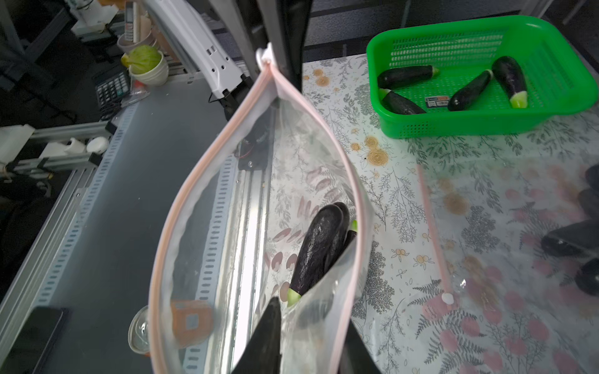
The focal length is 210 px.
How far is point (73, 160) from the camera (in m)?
0.583
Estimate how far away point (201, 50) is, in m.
0.367
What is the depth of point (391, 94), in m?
0.503
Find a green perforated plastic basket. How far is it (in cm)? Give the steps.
Location: (460, 47)
Endpoints: (476, 19), (488, 134)
Size in the image = sqrt((488 - 476)^2 + (134 - 19)^2) = 116 px
Real size ≈ 25.4 cm
Distance from the camera = focal length * real size / size in the image = 210 * 25.4 / 116 = 46.0 cm
